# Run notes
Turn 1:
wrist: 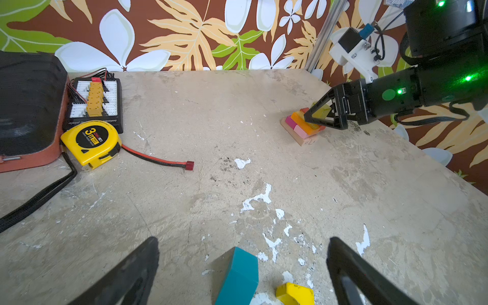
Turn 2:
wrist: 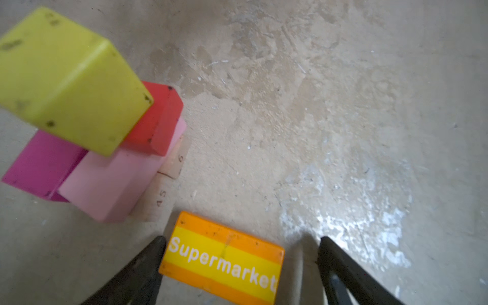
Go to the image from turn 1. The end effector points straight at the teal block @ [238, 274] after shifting 0.1 in to the left and 3.4 in down.
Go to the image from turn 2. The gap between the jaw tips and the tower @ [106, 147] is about 3.1 in.
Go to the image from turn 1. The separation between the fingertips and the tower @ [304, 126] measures 12.2 in.
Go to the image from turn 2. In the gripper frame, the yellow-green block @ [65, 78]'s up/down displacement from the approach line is 3.3 in up.
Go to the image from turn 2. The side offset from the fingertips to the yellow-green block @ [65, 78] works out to 1.9 in to the left.
